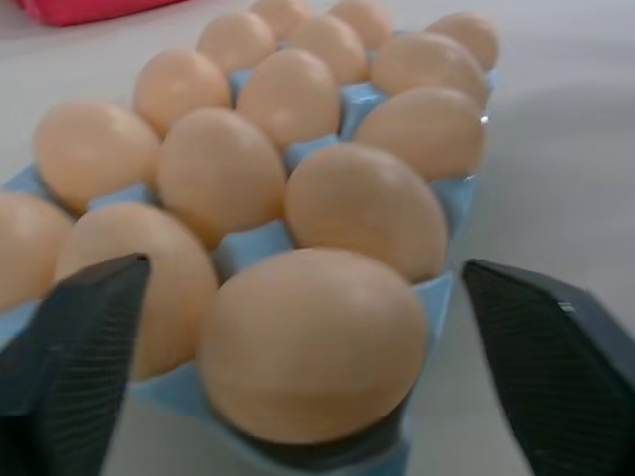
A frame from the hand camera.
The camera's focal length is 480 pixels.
the corner egg at <313, 344> distance to camera: 83 mm
the corner egg at <313, 344> span across: 43 mm
